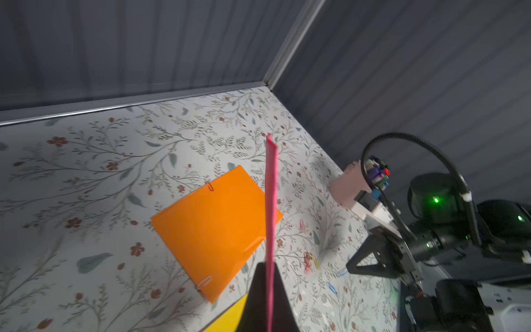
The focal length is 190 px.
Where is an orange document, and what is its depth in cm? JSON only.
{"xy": [212, 227], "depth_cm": 32.8}
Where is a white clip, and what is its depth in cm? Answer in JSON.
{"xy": [205, 282], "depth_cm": 27.6}
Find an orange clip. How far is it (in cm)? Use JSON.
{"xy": [210, 186], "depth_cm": 36.9}
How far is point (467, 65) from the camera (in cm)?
47.3
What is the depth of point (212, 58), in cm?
50.0
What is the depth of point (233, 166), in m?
0.427
